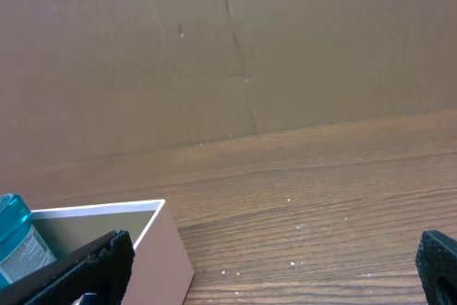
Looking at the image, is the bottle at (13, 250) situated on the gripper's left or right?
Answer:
Left
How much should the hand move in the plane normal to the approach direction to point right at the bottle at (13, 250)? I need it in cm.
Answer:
Left by 23.4 centimetres; down by 13.3 centimetres
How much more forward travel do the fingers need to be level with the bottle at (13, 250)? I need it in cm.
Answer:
12.9 centimetres
